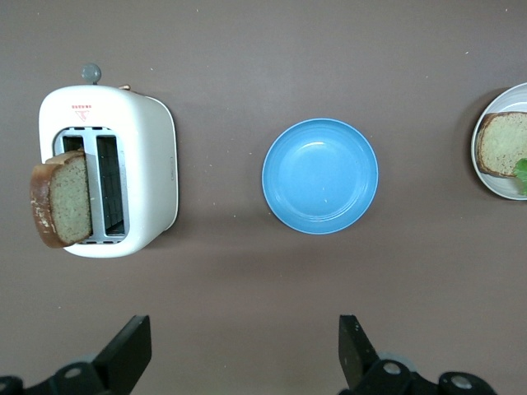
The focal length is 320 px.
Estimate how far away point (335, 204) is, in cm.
56.5
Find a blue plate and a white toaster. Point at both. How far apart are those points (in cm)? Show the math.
Blue plate: at (321, 170), depth ≈ 55.5 cm
White toaster: at (123, 127), depth ≈ 38.9 cm
Offset across the image ≈ 27.3 cm
Depth offset = 55.5 - 38.9 = 16.6 cm
Straight-line distance = sqrt(offset across the image^2 + depth offset^2) = sqrt(27.3^2 + 16.6^2) = 32.0 cm
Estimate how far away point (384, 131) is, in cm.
55.1
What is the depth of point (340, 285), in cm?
60.0
